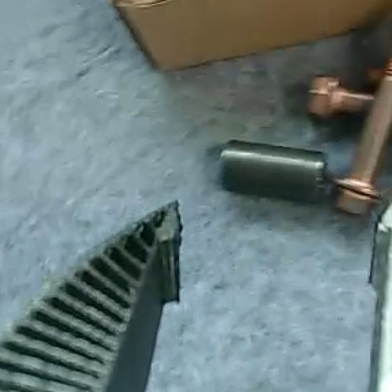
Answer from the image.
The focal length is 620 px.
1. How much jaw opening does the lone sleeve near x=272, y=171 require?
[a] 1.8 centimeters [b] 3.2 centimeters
a
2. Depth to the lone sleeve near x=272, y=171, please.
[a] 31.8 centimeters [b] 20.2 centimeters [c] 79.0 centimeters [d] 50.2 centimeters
b
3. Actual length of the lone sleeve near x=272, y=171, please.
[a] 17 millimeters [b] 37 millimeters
b
